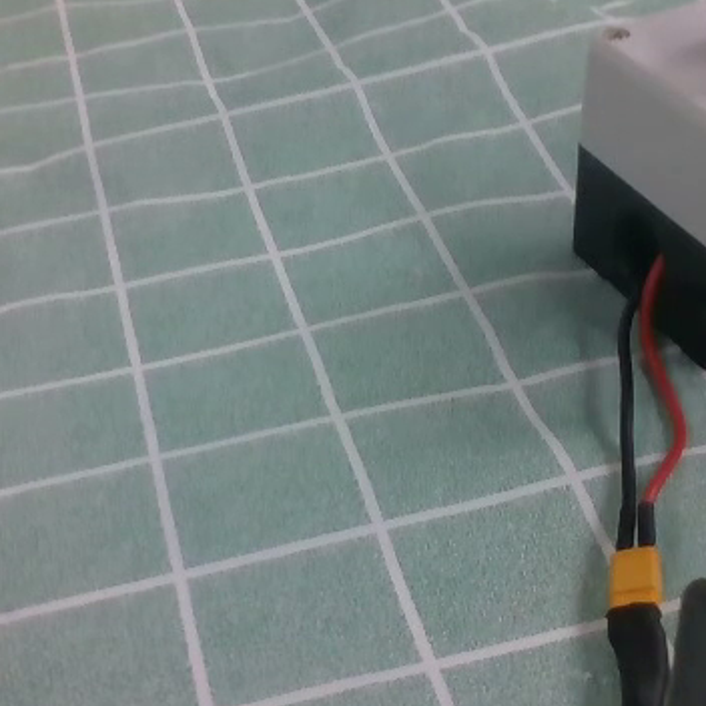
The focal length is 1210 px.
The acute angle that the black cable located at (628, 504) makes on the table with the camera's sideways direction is 80 degrees.
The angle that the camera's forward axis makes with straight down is 50 degrees.
